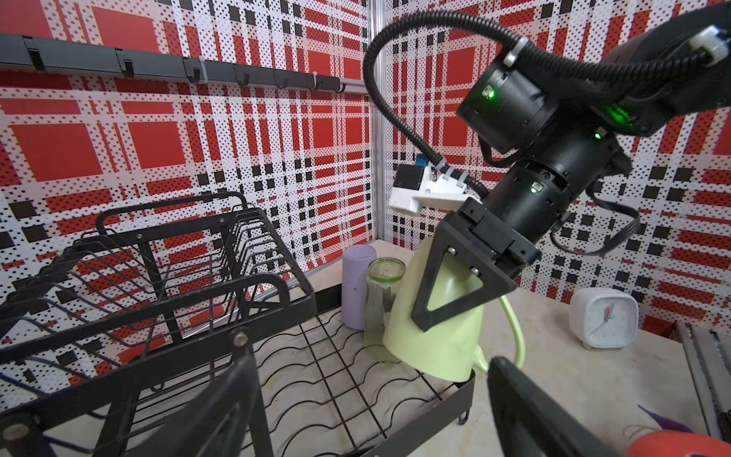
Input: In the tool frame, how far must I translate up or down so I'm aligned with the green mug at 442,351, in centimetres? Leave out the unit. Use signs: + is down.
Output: 9.1
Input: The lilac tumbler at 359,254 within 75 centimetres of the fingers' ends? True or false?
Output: True
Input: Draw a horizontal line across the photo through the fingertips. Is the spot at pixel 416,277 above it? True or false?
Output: True
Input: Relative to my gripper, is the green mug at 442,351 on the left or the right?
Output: right
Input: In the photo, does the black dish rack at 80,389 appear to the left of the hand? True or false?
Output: True
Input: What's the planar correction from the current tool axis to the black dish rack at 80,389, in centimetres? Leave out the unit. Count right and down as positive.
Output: (-14.4, 3.7)
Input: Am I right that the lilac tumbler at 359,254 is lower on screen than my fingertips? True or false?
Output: False
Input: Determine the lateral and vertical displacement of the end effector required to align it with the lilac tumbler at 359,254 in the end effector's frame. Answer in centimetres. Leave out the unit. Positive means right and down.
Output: (-1.8, 16.1)
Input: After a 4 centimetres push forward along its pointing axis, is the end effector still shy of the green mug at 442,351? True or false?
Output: True
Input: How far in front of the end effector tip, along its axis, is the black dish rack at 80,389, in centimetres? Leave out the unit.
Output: 1.7
